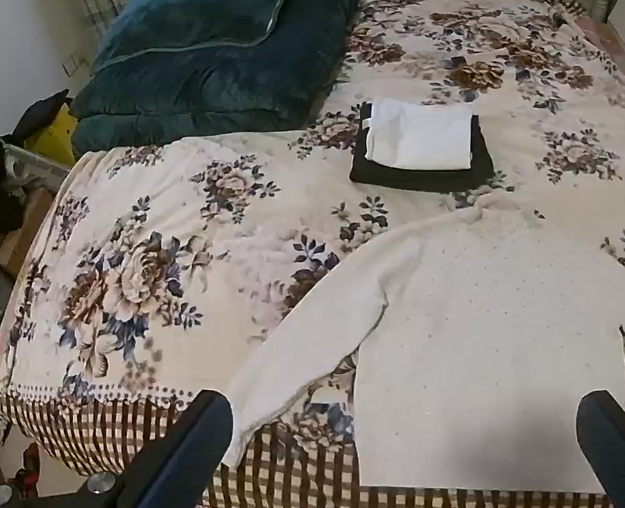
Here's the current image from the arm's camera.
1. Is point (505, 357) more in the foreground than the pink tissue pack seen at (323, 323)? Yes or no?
No pink tissue pack in view, so I can't say.
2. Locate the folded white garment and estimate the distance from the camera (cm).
(420, 133), 83.8 cm
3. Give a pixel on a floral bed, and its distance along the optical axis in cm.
(141, 242), 89.9 cm
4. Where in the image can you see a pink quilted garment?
There isn't a pink quilted garment in this view.
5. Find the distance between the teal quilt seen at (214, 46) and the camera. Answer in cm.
~103.0 cm.
